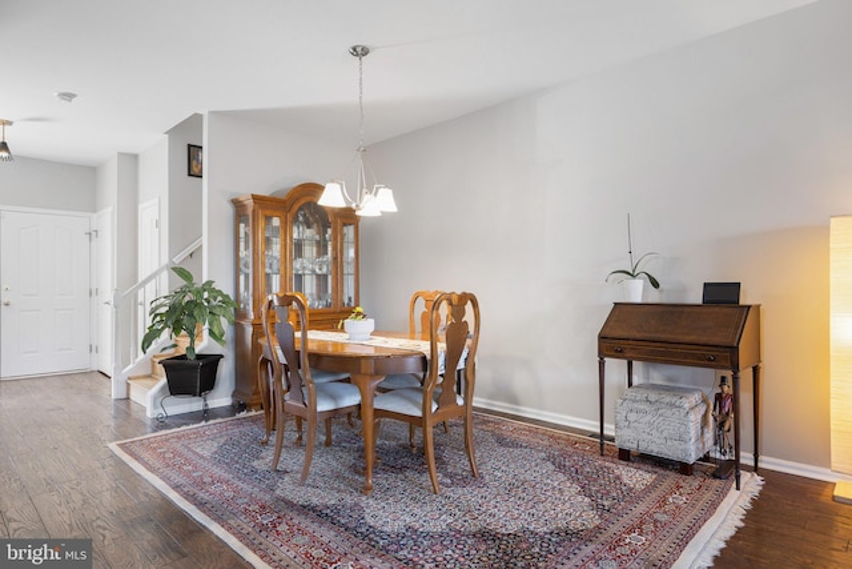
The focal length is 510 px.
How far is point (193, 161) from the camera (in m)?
5.33
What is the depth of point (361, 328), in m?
3.23
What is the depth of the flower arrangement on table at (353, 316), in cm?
327.5
